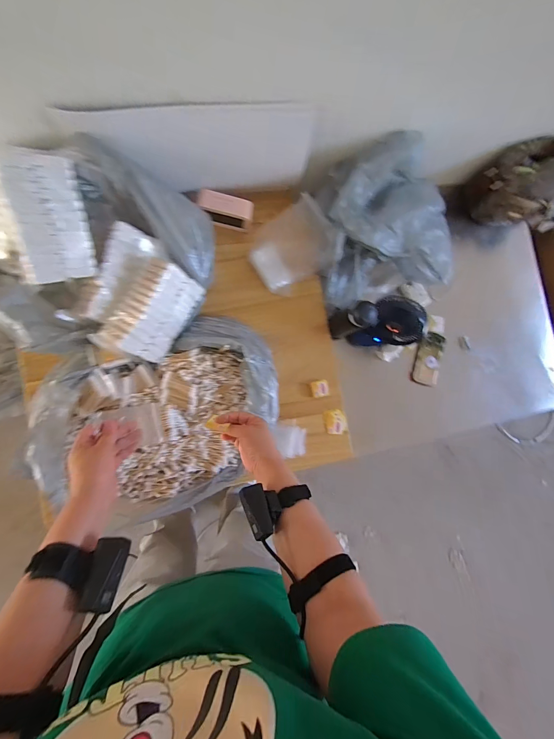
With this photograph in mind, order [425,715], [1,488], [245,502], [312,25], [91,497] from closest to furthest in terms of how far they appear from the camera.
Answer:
[425,715] → [91,497] → [245,502] → [312,25] → [1,488]

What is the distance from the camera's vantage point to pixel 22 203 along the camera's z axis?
0.528 m

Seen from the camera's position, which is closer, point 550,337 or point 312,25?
point 312,25

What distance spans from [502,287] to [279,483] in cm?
130.0

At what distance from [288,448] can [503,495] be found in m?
1.505

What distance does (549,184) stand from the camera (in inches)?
37.10

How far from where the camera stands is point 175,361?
2.332 feet

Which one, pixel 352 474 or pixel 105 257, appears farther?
pixel 352 474

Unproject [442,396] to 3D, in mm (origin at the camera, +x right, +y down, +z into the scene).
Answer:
(791, 130, 1526)

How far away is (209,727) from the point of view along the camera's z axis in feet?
0.729

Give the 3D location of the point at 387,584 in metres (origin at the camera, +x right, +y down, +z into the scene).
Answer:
(0.487, 0.947, 1.402)

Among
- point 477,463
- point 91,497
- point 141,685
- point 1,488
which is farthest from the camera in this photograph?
point 477,463

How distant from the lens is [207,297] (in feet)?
2.943

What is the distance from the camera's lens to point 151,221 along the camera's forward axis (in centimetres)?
66.5

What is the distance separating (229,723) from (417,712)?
0.138m

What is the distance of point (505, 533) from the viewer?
189.2 cm

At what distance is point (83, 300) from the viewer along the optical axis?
2.124ft

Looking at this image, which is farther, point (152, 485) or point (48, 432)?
point (152, 485)

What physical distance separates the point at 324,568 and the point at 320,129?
823 millimetres

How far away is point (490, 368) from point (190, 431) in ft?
4.246

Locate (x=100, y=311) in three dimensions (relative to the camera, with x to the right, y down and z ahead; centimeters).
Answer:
(-36.0, -11.9, 65.0)

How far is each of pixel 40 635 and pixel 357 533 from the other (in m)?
1.335

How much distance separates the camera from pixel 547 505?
65.66 inches
